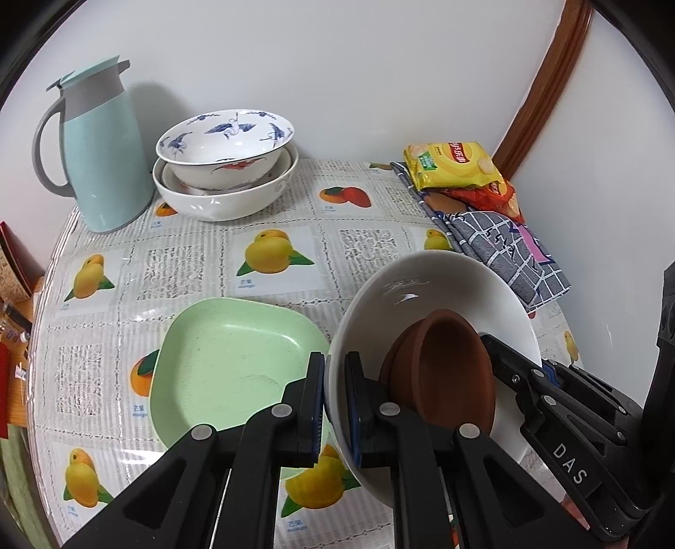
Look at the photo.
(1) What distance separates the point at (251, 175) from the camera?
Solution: Roughly 26.1 centimetres
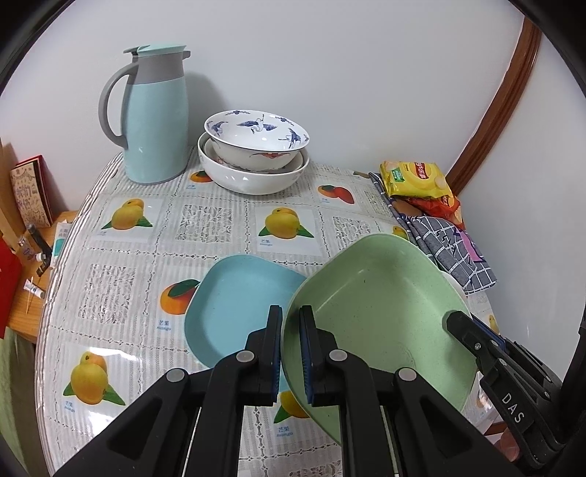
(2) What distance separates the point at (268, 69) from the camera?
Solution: Roughly 32.3 centimetres
